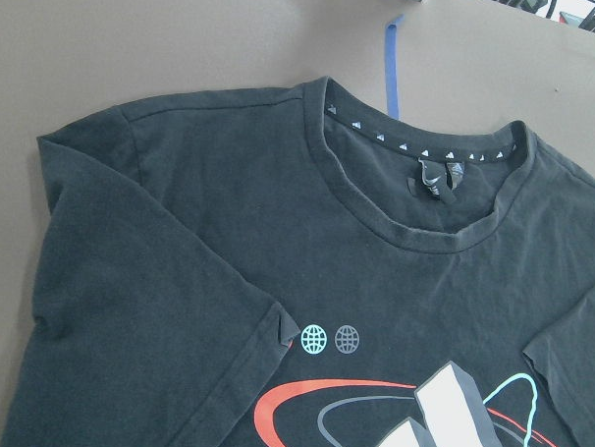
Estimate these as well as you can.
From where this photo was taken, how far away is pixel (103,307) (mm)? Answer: Close to 235mm.
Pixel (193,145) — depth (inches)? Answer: 11.0in or so.
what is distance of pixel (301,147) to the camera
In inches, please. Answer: Around 12.0in.
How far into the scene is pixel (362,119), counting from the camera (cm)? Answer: I'd say 33.4cm.
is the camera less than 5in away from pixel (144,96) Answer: no
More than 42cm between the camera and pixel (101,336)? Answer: no
